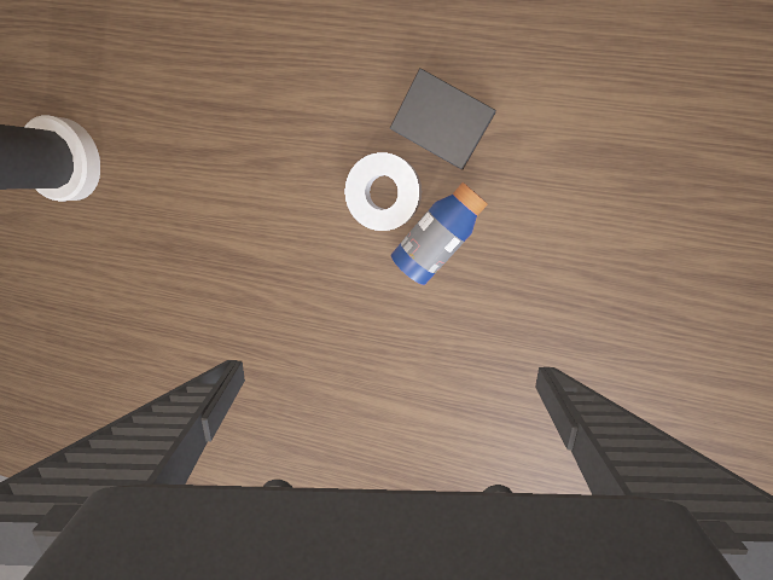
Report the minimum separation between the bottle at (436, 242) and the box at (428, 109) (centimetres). about 1.1 centimeters
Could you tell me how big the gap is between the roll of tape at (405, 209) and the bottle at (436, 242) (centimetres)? about 0.9 centimeters
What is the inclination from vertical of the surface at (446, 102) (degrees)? about 90 degrees
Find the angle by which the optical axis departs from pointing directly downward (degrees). about 19 degrees
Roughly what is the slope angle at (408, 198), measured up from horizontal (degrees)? about 0 degrees
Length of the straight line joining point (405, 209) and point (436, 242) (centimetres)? about 4.8 centimeters
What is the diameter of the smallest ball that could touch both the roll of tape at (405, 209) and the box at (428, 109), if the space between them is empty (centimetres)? about 1.7 centimeters
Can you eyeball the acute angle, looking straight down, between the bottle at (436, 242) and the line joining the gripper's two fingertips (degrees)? about 51 degrees
